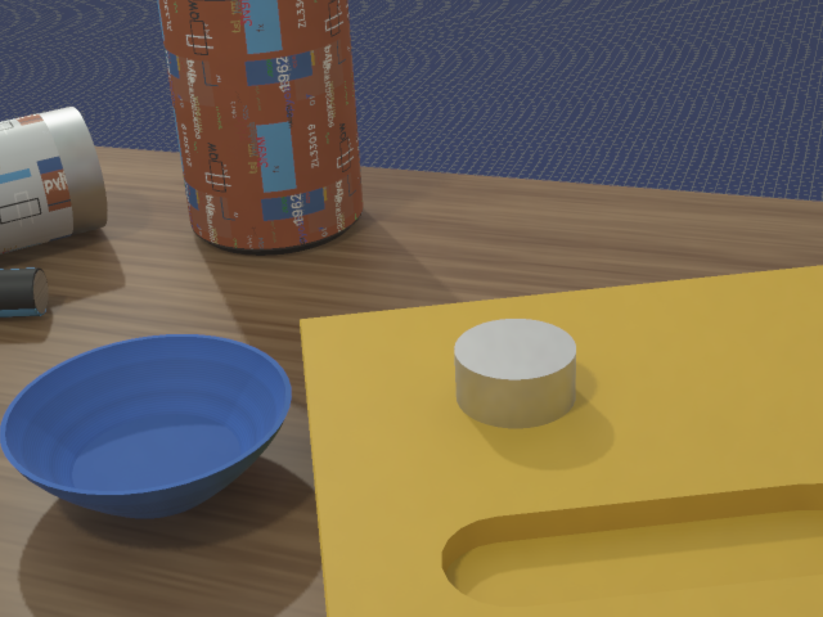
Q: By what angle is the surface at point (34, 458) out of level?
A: 50 deg.
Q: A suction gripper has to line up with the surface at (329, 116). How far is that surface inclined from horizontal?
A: 90 deg.
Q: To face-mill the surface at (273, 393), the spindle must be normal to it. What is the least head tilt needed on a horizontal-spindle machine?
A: 35 deg.
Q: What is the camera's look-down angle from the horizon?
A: 28 deg.
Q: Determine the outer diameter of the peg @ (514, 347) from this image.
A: 31 mm.
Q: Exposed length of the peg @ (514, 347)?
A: 14 mm.
